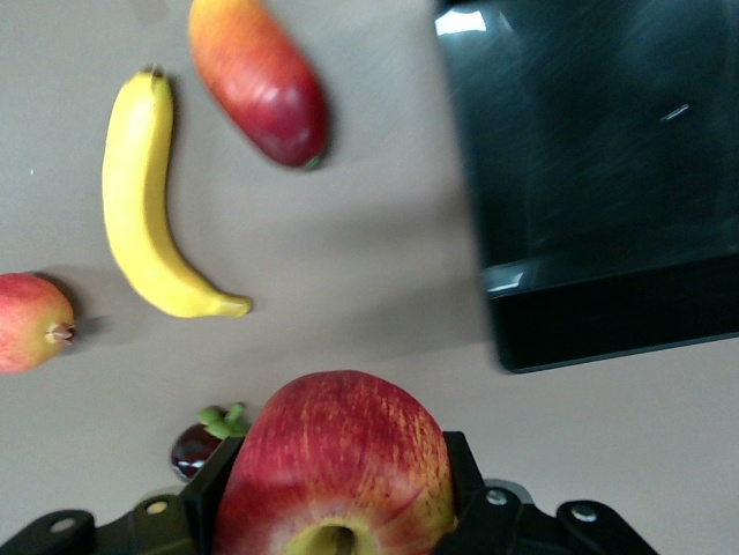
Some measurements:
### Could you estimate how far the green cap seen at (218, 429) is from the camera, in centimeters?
38.5 centimeters.

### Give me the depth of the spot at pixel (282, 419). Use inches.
5.1 inches.

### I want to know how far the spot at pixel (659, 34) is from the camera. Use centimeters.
29.2 centimeters.

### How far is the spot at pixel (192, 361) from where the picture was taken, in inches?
15.7 inches.

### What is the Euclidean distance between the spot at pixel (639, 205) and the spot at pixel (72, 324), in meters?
0.459 meters.

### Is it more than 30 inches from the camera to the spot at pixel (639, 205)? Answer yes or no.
No.

